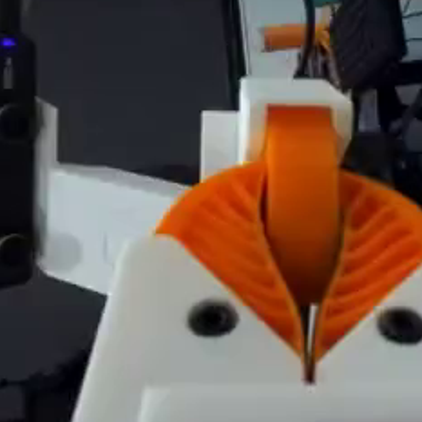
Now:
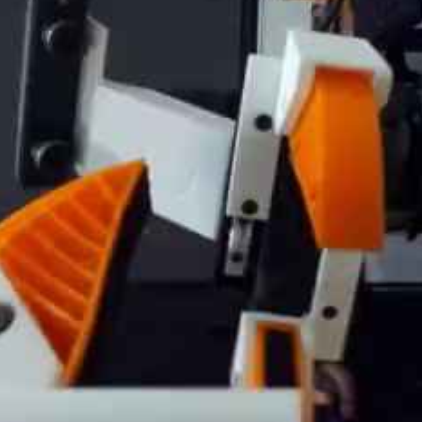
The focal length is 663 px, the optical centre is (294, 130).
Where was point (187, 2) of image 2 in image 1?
[172, 70]
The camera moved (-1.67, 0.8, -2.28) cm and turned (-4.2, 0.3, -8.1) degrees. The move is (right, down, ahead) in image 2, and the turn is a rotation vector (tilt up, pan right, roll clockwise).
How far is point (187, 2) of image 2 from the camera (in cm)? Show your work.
In image 1: (172, 70)
Lens distortion: small
Without the rotation = (172, 70) rotated by (4.2, -0.3, 8.1) degrees = (180, 4)
Parallax in x = 180 - 187 = -7 px, too small to triangulate
Depth by eye: about 226.0 cm
